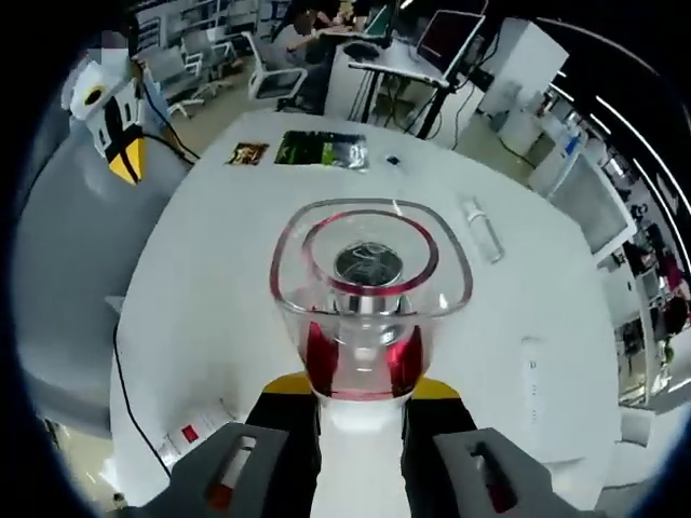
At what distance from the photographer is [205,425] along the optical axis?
0.128 metres

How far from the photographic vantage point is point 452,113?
1436 mm

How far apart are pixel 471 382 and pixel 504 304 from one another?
134 mm

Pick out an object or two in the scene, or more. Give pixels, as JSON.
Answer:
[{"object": "pump bottle", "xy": [367, 324]}]

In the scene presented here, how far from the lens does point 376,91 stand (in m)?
1.226

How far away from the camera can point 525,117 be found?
6.642ft

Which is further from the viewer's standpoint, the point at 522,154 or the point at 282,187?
the point at 522,154

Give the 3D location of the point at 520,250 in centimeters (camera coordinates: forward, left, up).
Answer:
(36.0, -30.9, 3.8)

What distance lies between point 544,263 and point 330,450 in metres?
0.502

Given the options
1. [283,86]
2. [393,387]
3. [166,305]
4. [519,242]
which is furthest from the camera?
[283,86]

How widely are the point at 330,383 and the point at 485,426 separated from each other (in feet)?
0.868

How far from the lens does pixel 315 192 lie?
0.994 feet

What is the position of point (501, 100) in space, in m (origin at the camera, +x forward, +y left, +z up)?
(2.599, -2.493, 2.998)

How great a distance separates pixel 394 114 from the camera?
1.832 meters

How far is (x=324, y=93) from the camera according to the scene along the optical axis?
138.6 cm

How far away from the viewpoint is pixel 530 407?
222mm

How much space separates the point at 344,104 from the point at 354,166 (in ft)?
5.260

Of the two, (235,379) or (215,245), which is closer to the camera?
(235,379)
